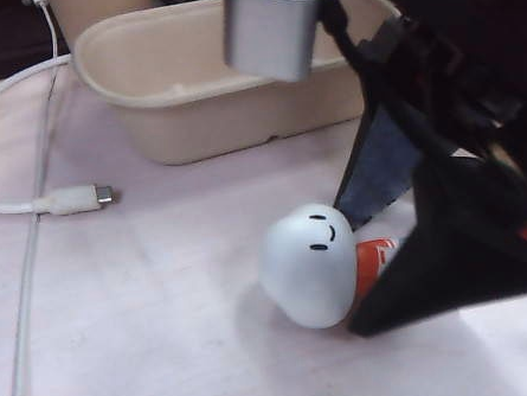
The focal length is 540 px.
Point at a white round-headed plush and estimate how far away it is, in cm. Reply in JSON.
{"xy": [307, 274], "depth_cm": 19.8}
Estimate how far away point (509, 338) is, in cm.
21.4
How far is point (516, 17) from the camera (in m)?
0.141
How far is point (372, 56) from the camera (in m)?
0.211
